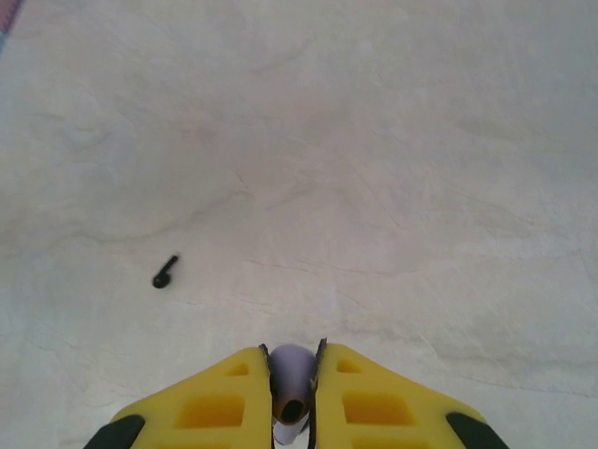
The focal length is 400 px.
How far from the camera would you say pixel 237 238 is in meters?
0.34

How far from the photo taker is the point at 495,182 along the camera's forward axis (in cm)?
26.5

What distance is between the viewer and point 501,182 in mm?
264

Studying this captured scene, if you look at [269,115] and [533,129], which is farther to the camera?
[269,115]

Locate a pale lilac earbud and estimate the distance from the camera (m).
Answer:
[292, 374], 0.085 m

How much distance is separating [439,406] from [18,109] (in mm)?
647

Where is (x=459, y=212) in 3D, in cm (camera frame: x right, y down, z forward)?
(10.7, -0.8, 26.9)

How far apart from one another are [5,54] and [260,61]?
0.47 meters

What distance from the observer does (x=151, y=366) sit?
1.109ft

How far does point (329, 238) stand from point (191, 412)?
0.783ft

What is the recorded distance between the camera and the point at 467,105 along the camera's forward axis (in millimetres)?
285

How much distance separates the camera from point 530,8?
11.17 inches

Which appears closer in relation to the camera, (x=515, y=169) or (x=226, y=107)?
(x=515, y=169)

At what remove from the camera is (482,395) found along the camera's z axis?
239 mm

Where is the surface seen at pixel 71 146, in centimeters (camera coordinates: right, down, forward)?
(-27.0, -9.2, 46.1)

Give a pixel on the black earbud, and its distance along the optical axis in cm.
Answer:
[164, 271], 34.8 cm

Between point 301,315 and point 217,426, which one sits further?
point 301,315

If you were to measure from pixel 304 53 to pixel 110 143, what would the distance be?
23.7 cm

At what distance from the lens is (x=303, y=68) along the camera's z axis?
1.154ft
